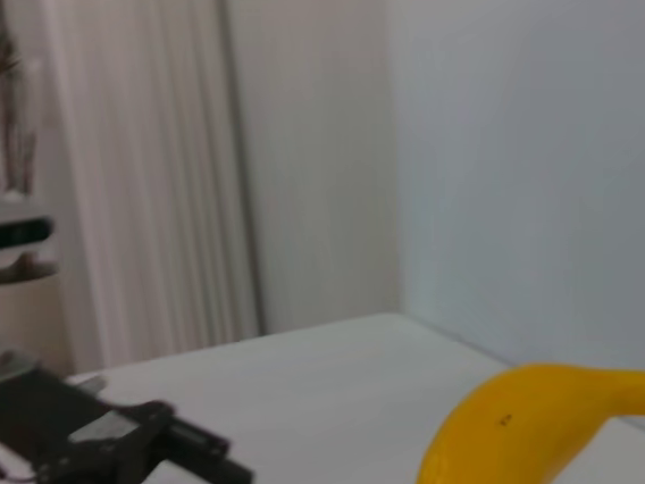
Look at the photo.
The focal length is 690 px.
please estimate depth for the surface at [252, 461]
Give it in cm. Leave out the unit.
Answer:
51.4
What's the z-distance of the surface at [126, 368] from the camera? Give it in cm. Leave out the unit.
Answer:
72.5
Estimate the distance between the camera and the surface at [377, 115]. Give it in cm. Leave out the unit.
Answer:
113.7
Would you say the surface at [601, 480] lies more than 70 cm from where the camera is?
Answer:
No
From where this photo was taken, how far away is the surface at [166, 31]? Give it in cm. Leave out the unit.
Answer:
176.6
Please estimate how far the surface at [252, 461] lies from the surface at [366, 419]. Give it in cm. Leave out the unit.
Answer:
10.7
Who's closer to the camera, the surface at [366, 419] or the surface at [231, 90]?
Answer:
surface at [366, 419]
